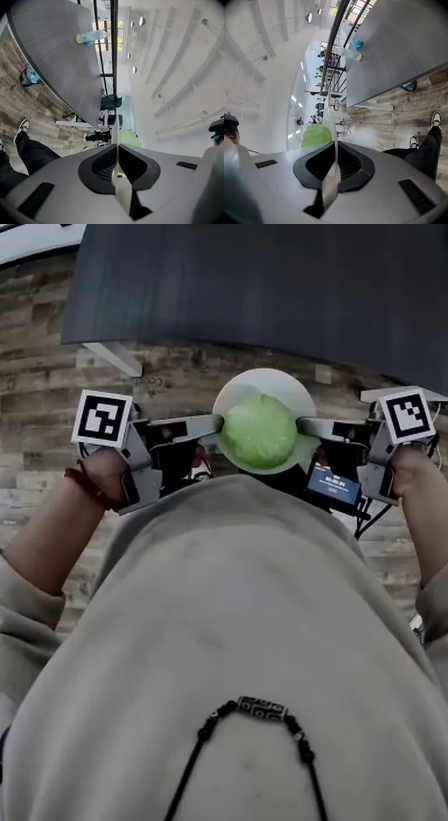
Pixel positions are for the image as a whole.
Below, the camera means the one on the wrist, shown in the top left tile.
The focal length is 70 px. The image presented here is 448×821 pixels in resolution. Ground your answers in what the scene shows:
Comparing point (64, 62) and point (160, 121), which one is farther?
point (160, 121)

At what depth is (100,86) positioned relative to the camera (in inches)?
39.17

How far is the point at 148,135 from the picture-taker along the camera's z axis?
3.505 meters

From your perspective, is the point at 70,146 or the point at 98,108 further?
the point at 70,146

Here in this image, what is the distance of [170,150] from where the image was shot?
1.936 m

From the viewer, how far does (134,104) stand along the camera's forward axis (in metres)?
4.361

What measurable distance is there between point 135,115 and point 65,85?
4.231 meters

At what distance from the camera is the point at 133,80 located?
4.909 m

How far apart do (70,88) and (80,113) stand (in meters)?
0.177

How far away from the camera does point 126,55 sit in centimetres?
498.6

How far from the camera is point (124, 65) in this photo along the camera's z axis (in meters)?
5.342

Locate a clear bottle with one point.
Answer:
(90, 36)

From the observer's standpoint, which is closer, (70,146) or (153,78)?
(70,146)

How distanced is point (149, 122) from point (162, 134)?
1217mm

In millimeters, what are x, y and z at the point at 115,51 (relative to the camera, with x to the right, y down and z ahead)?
(30, -754, 650)

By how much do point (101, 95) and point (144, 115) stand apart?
3648 mm

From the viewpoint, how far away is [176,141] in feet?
5.539

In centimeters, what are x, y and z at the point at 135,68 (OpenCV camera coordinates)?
(143.3, -280.6, 356.4)
